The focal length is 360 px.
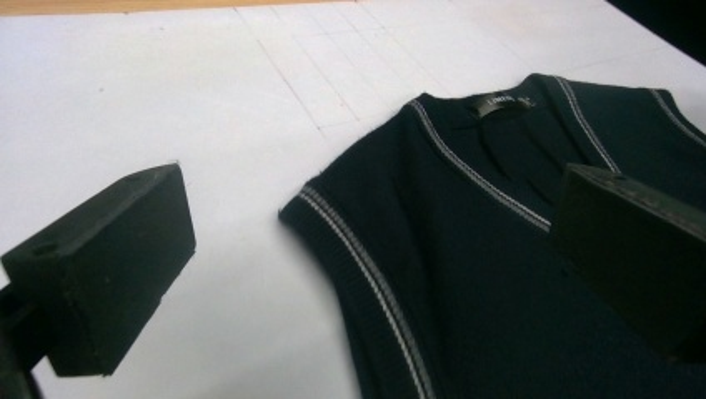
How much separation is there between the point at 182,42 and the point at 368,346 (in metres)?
0.238

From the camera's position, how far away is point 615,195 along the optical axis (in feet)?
0.231

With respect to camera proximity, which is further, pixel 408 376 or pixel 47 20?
pixel 47 20

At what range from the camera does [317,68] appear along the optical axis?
0.882ft

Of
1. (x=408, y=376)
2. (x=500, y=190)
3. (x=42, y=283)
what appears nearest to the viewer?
(x=42, y=283)

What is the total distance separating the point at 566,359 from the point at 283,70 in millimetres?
242

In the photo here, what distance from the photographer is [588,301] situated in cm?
18.8

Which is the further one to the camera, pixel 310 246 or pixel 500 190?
pixel 500 190

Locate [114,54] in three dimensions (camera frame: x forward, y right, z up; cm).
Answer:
(23.0, -15.3, 9.4)

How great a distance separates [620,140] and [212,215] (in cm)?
31.2

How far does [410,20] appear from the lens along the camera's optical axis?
0.349 metres

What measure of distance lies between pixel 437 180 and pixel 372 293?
0.284 ft

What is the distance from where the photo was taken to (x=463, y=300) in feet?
0.566

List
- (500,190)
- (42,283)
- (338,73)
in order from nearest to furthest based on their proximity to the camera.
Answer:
(42,283) < (500,190) < (338,73)

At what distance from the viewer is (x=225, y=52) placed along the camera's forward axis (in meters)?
0.257

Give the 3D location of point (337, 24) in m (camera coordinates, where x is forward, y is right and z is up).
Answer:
(0.315, -0.013, 0.154)

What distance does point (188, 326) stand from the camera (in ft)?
0.474

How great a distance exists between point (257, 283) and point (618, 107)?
1.121 feet

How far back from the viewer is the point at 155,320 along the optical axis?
0.143m

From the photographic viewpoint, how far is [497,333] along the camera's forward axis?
0.166 m

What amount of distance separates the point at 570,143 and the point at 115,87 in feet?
1.025

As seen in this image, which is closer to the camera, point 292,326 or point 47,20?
point 292,326

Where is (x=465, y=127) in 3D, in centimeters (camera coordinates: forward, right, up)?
(25.7, 8.1, 5.1)
